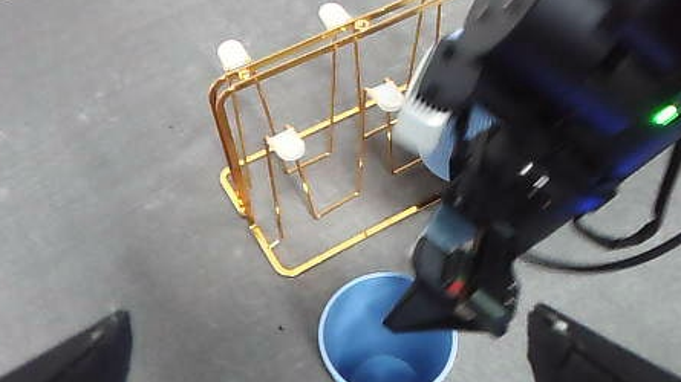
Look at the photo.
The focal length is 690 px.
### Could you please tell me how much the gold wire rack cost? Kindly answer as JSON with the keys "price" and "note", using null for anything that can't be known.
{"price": null, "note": "The price of the rack can't be told from the photo."}

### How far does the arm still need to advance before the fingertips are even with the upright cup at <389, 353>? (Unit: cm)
32.5 cm

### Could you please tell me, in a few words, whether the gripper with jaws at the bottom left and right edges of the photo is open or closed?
It is open.

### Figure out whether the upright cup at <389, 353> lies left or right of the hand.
right

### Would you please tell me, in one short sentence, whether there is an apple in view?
No, there is no apple in view.

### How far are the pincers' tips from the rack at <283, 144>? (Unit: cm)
33.1 cm

